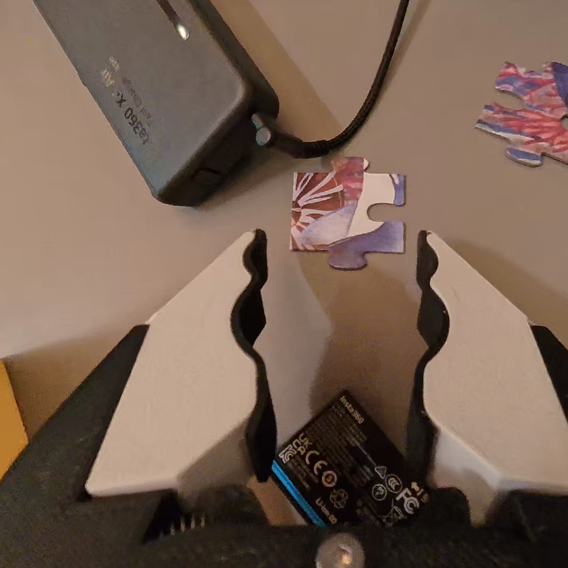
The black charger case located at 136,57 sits 16.3 centimeters from the camera.
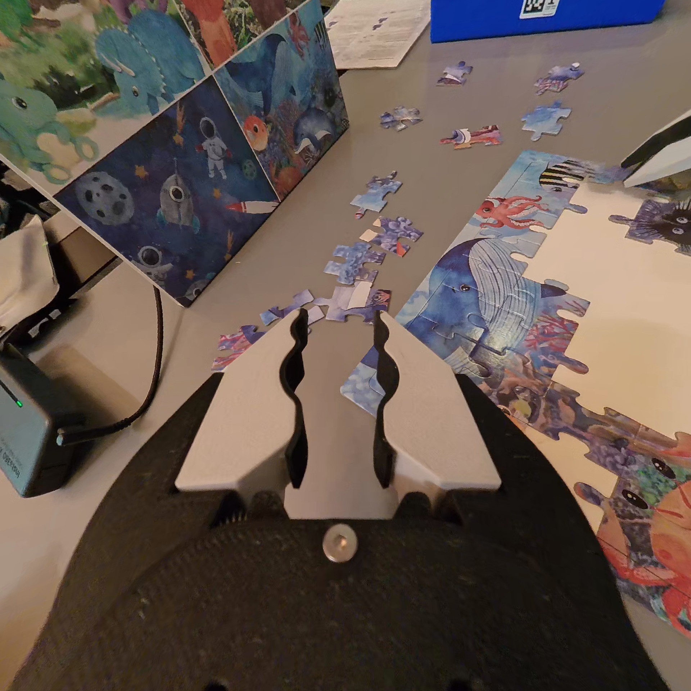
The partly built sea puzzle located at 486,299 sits 21.6 centimeters from the camera.
